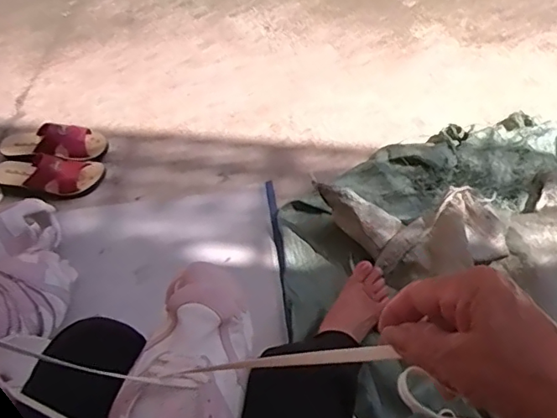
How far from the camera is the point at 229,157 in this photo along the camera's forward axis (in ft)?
3.815

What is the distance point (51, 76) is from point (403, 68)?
871 millimetres

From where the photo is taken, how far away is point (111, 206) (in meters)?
1.071

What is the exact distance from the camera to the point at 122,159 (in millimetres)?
1151

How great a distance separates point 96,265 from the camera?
3.305 ft

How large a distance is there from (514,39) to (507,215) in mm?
641

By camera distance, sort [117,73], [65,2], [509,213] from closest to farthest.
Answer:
[509,213] → [117,73] → [65,2]

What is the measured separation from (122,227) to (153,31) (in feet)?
1.975

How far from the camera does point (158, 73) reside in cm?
129.7

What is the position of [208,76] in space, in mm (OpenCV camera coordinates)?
(-173, -328, 1305)

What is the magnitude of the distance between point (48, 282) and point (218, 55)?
72.2 centimetres

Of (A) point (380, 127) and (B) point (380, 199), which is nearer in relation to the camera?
(B) point (380, 199)

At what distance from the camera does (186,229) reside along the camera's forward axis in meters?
1.060

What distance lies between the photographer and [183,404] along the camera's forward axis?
480 millimetres

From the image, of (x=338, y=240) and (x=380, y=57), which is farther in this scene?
(x=380, y=57)

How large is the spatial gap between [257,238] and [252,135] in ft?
0.911

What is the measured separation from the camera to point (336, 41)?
4.515ft

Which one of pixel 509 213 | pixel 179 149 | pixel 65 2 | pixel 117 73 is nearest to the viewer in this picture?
pixel 509 213

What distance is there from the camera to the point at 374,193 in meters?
1.084

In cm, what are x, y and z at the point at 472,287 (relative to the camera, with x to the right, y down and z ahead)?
(9.6, 3.9, 25.3)

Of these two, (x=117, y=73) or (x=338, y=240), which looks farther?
(x=117, y=73)

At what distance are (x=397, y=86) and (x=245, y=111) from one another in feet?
1.250

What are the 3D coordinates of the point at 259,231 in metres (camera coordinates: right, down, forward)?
(-0.037, 0.045, 1.053)
